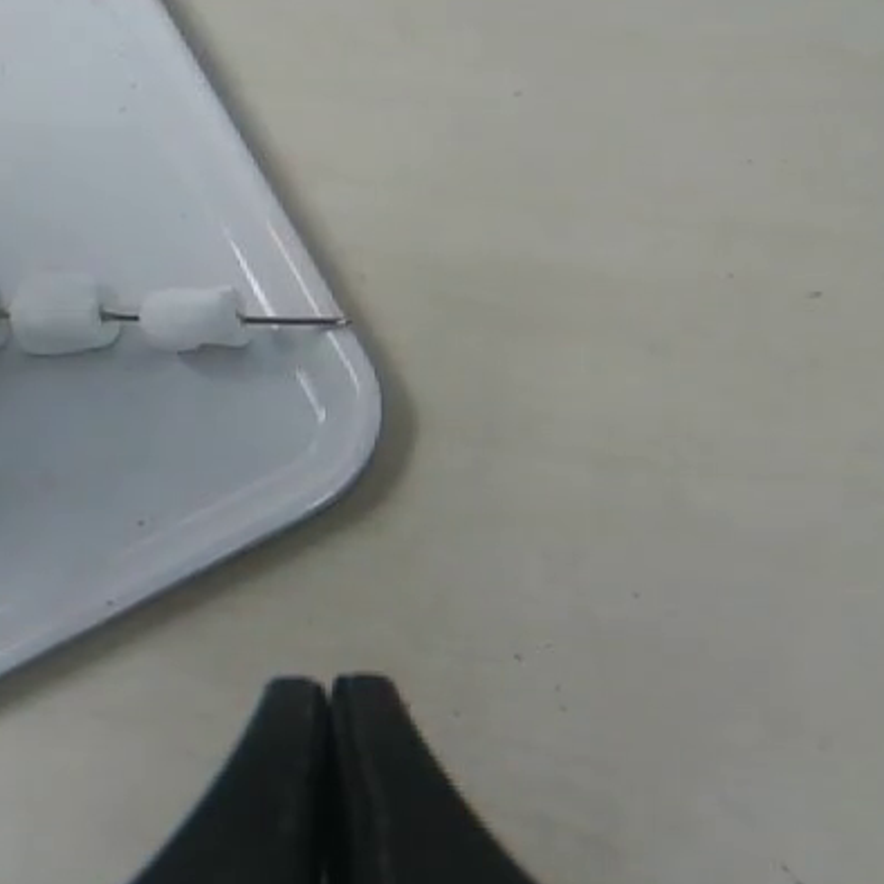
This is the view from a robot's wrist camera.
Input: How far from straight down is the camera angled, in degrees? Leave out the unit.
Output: 25
